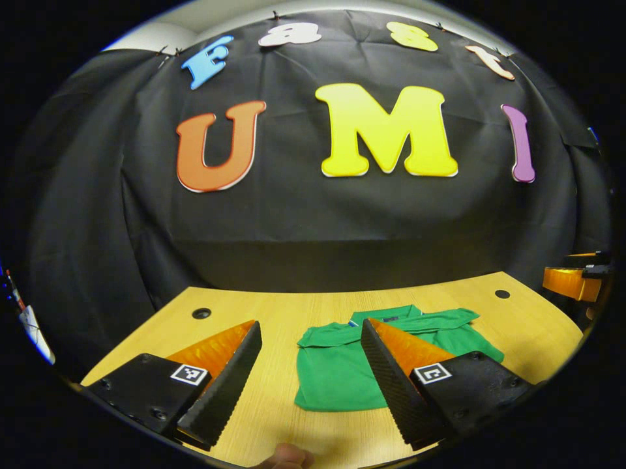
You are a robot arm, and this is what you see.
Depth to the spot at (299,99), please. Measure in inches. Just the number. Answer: 18.0
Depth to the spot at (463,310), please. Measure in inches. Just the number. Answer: 13.8
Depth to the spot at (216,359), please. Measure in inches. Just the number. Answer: 3.2
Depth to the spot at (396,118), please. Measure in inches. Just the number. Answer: 16.6
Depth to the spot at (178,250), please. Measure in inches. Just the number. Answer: 21.2
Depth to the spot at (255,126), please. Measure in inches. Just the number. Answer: 18.7
